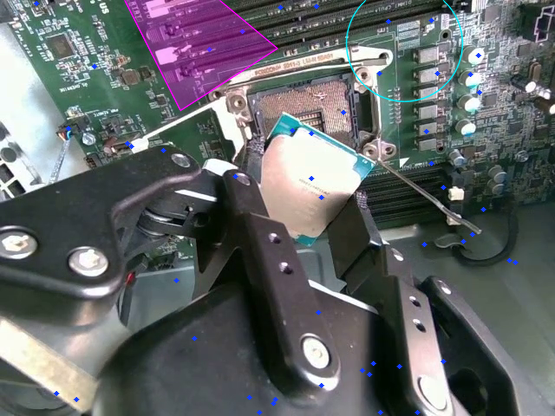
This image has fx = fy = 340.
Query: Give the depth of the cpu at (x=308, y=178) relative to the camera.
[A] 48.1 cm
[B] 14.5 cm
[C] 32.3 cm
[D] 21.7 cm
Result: B
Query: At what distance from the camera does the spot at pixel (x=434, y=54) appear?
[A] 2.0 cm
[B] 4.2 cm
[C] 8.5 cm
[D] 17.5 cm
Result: D
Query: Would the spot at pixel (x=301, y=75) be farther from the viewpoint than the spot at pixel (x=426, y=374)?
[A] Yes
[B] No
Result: A
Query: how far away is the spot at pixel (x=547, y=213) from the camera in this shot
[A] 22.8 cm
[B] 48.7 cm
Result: A
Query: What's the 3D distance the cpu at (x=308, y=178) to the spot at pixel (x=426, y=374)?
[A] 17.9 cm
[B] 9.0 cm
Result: B
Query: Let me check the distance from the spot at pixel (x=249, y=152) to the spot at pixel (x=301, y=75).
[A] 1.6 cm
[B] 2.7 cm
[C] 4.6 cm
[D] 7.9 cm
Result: D
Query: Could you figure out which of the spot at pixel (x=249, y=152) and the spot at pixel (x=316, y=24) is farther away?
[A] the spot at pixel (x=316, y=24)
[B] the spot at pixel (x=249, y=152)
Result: A
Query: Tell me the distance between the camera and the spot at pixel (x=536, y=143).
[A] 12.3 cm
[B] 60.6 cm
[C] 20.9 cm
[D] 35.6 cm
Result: C
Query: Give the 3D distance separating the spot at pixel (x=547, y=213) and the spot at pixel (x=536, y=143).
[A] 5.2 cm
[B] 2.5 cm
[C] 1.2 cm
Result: A
